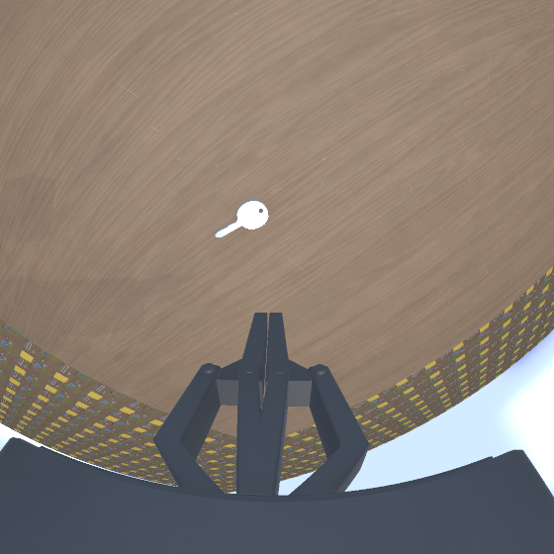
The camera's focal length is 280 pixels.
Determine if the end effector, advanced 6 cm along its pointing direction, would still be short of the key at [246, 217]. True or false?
true
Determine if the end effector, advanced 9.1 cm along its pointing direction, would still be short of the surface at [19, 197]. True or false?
false
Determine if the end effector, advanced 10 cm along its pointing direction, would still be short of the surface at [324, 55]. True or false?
false
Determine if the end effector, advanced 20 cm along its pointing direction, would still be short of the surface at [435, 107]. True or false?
false
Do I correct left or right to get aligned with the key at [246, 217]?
left
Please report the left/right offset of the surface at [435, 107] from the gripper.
right by 145 mm
